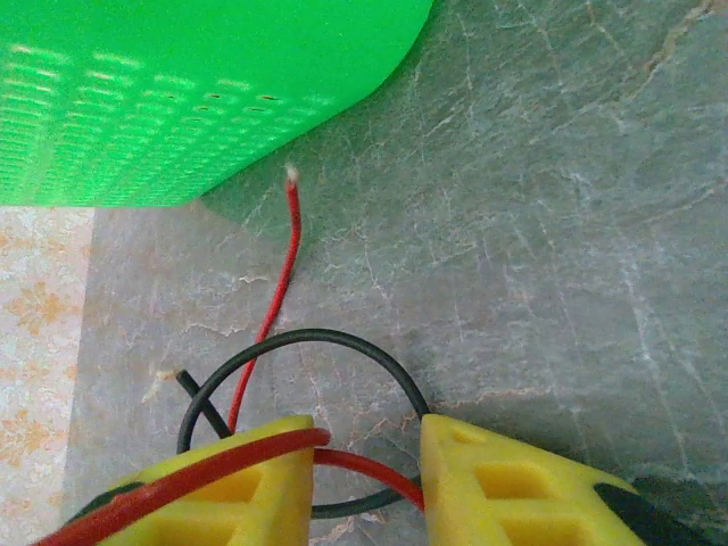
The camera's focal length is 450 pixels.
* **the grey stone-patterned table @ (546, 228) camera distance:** 3 inches
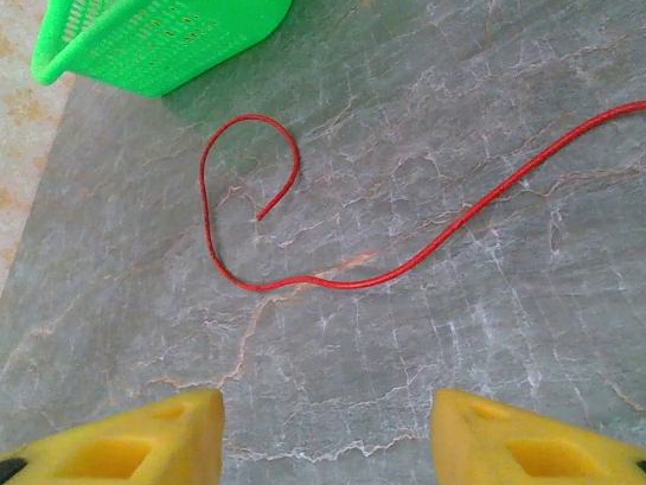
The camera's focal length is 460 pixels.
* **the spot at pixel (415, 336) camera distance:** 8 inches
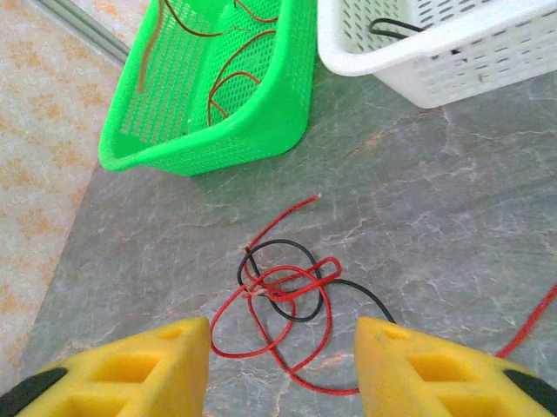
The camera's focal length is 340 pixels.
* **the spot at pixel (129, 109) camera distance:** 16 inches
